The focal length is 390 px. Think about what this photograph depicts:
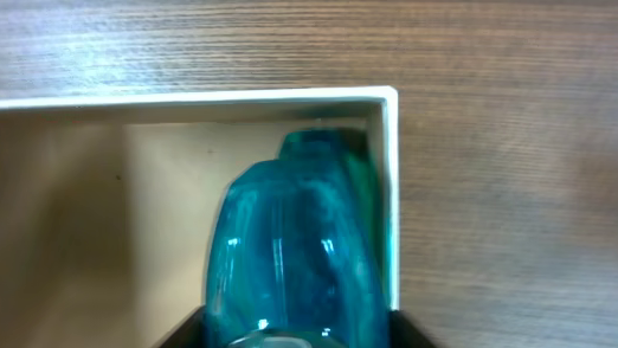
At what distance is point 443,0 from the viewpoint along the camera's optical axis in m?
0.196

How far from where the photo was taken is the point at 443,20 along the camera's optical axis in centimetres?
19.7

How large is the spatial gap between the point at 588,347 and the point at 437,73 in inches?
6.62

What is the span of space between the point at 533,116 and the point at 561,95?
1.7cm

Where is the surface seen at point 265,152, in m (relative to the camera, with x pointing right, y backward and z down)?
(-0.023, -0.209, -0.012)

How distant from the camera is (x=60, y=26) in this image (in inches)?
8.51

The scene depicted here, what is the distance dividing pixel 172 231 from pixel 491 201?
0.177m

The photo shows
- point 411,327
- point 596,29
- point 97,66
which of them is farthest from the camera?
point 97,66

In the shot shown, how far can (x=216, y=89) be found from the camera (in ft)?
0.692

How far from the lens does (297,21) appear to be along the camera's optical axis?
204 mm

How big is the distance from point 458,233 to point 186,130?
6.24 inches

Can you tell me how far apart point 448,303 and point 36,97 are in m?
0.261

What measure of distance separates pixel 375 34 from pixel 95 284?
0.215 meters

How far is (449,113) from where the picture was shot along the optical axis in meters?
0.200

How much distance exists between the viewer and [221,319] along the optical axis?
0.074 meters

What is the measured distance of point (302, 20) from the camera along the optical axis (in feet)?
0.668

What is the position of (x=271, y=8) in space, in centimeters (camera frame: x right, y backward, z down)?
(-2.0, -20.5, -8.7)

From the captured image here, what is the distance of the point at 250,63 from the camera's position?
0.208 m

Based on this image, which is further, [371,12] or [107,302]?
[107,302]

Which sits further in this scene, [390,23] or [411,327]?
[390,23]

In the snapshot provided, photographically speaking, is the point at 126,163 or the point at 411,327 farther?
the point at 126,163

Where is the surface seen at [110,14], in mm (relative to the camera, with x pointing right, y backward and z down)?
(-110, -213, -88)

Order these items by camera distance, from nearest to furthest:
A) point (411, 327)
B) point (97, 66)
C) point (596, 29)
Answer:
point (411, 327)
point (596, 29)
point (97, 66)
